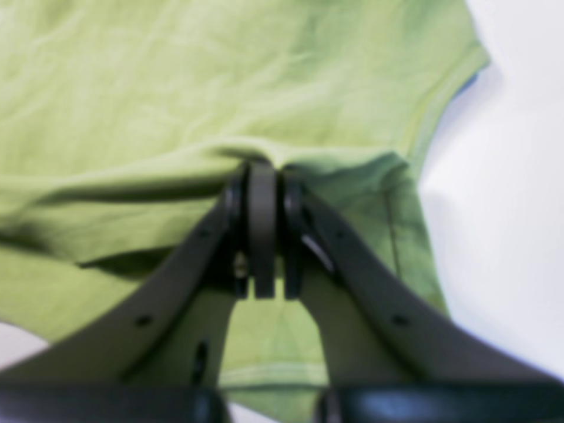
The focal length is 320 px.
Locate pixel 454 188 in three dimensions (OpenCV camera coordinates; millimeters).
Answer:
(85, -11, 161)

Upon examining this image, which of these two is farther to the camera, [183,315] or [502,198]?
[502,198]

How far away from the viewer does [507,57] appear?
16.1 centimetres

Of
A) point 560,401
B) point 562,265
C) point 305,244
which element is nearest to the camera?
point 560,401

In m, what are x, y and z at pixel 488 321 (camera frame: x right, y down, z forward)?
(0.097, 0.052, 0.153)

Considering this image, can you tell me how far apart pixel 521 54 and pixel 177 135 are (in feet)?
0.60

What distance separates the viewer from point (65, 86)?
8.24 inches

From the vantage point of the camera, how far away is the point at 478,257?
0.513ft

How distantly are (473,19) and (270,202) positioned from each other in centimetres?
15.6

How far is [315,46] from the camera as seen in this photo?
17.3 centimetres

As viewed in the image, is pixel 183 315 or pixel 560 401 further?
pixel 183 315

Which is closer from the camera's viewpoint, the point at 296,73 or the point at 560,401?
the point at 560,401

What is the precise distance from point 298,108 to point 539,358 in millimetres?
165

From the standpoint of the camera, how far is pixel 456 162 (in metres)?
0.16

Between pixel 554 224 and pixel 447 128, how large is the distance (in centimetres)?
6.6

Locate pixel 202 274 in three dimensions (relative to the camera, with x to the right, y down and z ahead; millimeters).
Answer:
(-18, 14, 71)

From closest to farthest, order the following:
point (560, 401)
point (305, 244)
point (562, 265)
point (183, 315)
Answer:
1. point (560, 401)
2. point (183, 315)
3. point (305, 244)
4. point (562, 265)

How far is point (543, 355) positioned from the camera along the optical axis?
149mm

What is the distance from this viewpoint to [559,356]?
0.485 ft

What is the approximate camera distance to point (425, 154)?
0.525ft

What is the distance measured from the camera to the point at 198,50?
18.9 cm

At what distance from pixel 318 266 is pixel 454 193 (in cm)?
11.0

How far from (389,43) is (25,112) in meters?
0.23
